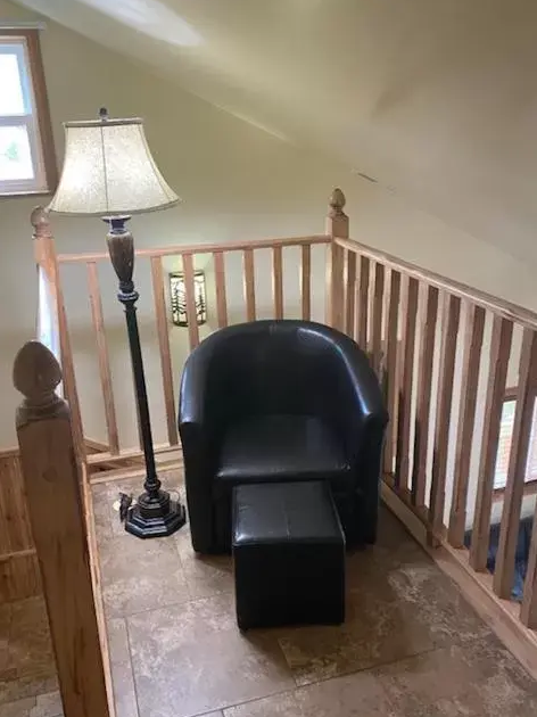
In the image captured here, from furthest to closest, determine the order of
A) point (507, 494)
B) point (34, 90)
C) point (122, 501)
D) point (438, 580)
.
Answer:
point (34, 90) > point (122, 501) > point (438, 580) > point (507, 494)

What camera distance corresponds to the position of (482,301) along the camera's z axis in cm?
184

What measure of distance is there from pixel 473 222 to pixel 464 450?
69.2 inches

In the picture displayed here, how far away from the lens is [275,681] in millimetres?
1833

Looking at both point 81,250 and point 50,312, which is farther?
point 81,250

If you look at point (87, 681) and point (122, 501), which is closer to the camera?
point (87, 681)

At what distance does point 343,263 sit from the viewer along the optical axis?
2.97 meters

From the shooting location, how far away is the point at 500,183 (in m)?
2.35

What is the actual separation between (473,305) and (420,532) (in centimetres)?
97

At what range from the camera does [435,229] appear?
4.38m

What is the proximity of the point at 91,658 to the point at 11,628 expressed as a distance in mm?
2874

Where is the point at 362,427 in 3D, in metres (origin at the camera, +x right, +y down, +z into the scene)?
(0.32, 0.23, 2.13)

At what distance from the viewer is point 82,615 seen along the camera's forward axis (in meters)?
1.29

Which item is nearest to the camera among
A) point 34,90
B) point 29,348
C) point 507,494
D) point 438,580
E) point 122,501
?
point 29,348

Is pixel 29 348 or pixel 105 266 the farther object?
pixel 105 266

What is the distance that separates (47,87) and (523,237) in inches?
111

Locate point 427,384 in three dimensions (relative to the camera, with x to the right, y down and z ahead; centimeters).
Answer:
(57, 9, 226)

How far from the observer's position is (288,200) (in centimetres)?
414

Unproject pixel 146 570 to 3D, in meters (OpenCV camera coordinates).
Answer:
(-0.45, 0.78, 2.30)

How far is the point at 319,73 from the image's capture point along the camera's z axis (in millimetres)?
2307

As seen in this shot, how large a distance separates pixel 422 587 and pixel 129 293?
148 centimetres

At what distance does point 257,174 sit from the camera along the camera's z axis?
4.07 metres

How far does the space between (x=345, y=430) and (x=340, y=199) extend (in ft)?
3.75
